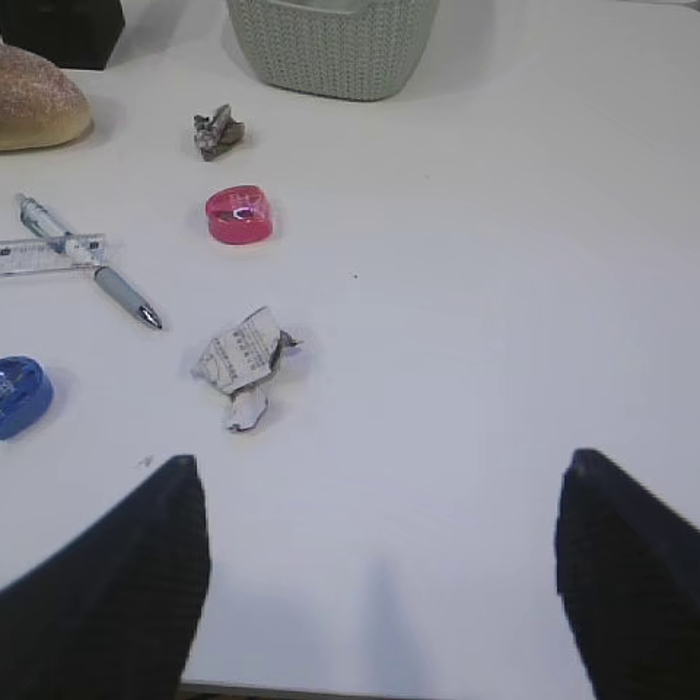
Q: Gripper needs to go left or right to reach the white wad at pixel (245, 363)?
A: left
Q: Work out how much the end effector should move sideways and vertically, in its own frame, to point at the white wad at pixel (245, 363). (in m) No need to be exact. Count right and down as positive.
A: -0.07, 0.10
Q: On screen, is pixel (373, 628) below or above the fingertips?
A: below
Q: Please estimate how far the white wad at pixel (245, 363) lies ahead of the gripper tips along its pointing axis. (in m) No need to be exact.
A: 0.24
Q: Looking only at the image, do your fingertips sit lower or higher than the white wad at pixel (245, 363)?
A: lower
